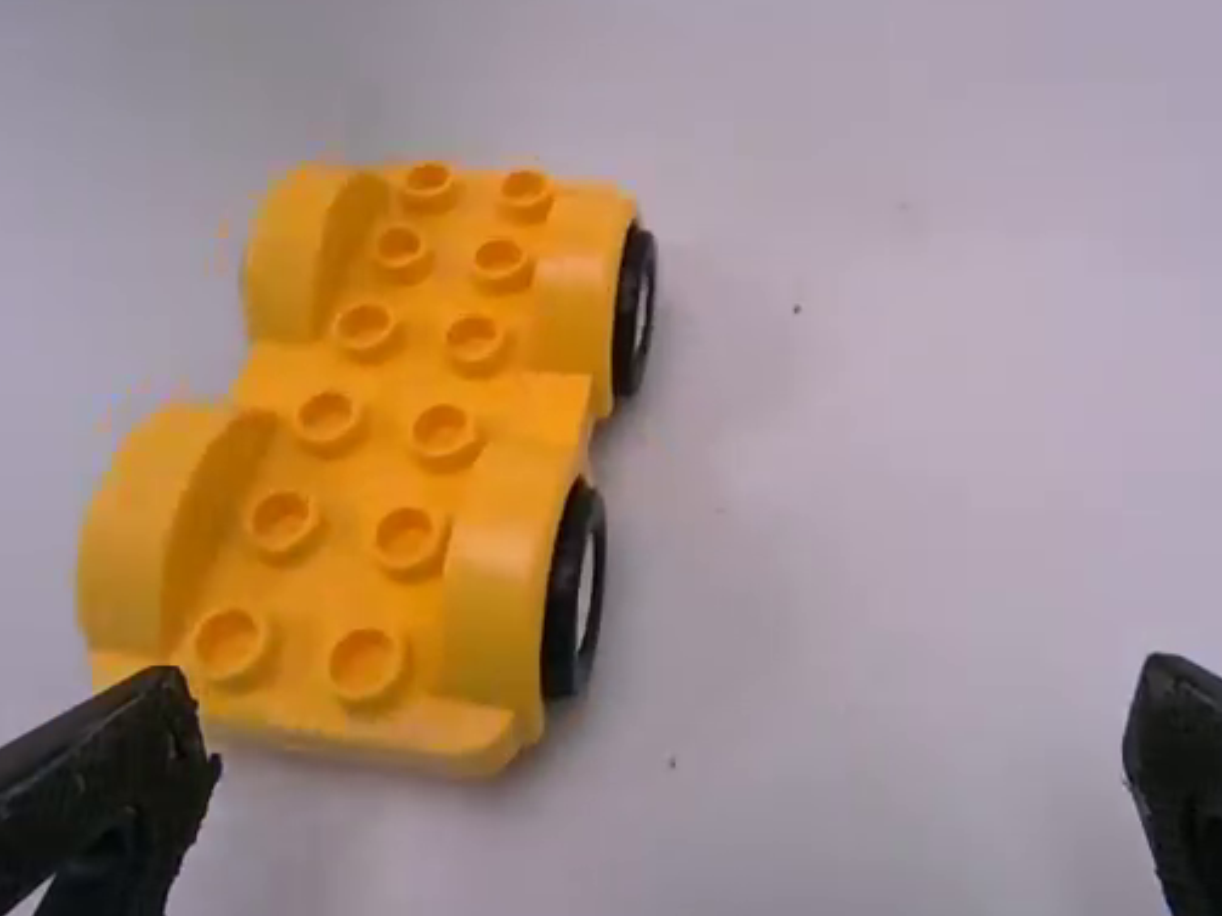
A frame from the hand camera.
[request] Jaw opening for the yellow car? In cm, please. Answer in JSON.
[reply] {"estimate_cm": 5.7}
